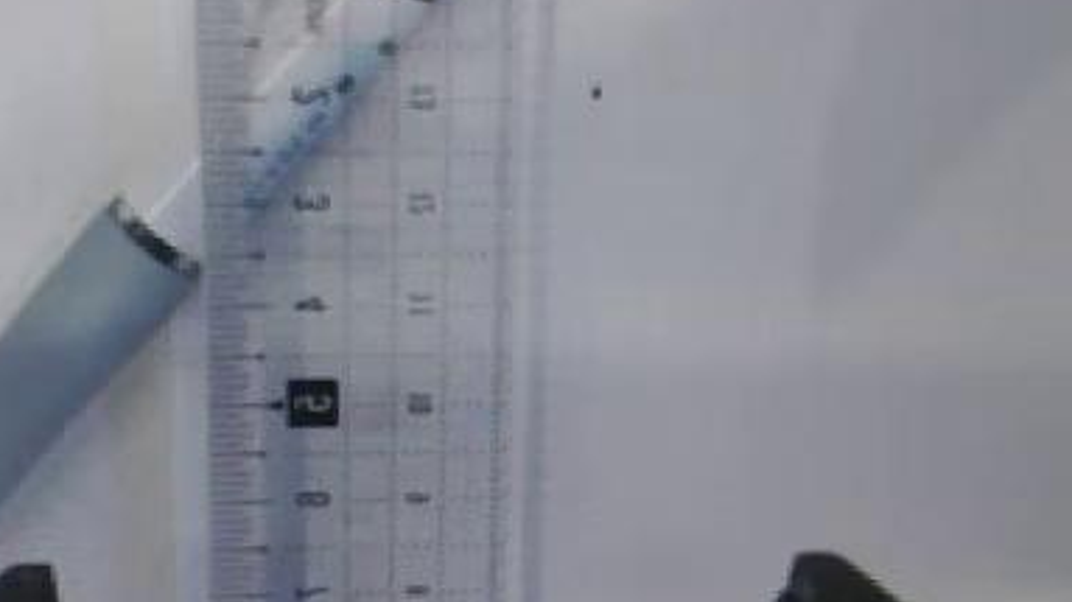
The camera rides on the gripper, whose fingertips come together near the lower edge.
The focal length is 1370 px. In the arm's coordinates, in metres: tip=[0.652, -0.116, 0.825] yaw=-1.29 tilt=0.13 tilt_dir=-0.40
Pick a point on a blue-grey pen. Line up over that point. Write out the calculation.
Blue-grey pen: pixel (48, 376)
Going straight down, the gripper lands at: (394, 487)
Error right in the picture ~ -0.033 m
Error up in the picture ~ 0.014 m
Picture right, in the arm's axes = (cos(yaw), sin(yaw)) = (cos(-1.29), sin(-1.29)) = (0.277, -0.961)
Picture up, in the arm's axes = (-sin(yaw), cos(yaw)) = (0.961, 0.277)
Move = error right * picture right + error up * picture up = -0.033 * (0.277, -0.961) + 0.014 * (0.961, 0.277) = (0.004, 0.036) m
Target = tip + move = (0.652, -0.116) + (0.004, 0.036) = (0.656, -0.080) m
Distance to move = sqrt(0.004**2 + 0.036**2) = 0.036 m
Lined up to begin with (within 0.02 m)? 0.036 >= 0.02, so no
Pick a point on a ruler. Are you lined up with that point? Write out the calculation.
Ruler: pixel (368, 421)
Going straight down, the gripper lands at: (394, 487)
Error right in the picture ~ -0.003 m
Error up in the picture ~ 0.008 m
Picture right, in the arm's axes = (cos(yaw), sin(yaw)) = (cos(-1.29), sin(-1.29)) = (0.277, -0.961)
Picture up, in the arm's axes = (-sin(yaw), cos(yaw)) = (0.961, 0.277)
Move = error right * picture right + error up * picture up = -0.003 * (0.277, -0.961) + 0.008 * (0.961, 0.277) = (0.007, 0.005) m
Target = tip + move = (0.652, -0.116) + (0.007, 0.005) = (0.659, -0.111) m
Distance to move = sqrt(0.007**2 + 0.005**2) = 0.009 m
Lined up (within 0.02 m)? 0.009 < 0.02, so yes
